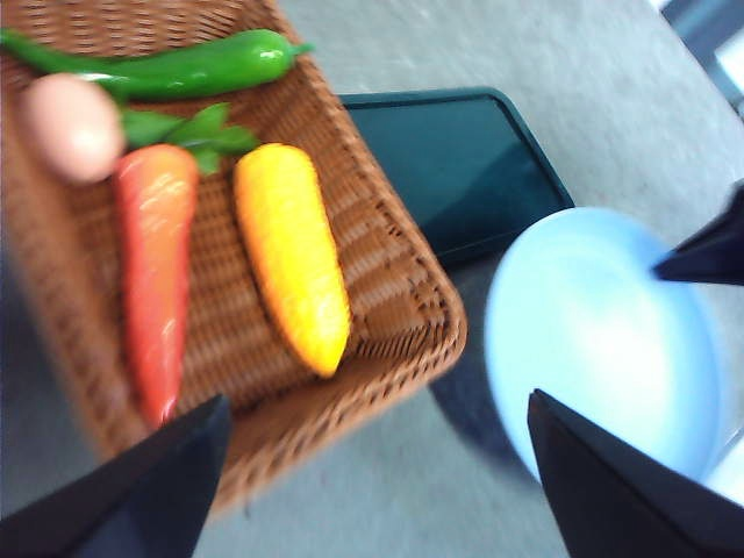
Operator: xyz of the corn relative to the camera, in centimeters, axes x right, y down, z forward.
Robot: (-4.8, -0.6, 28.4)
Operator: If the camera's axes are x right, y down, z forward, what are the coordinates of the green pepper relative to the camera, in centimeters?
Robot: (-12.5, -12.9, 32.3)
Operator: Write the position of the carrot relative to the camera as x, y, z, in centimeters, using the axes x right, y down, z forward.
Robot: (-11.1, 0.0, 26.0)
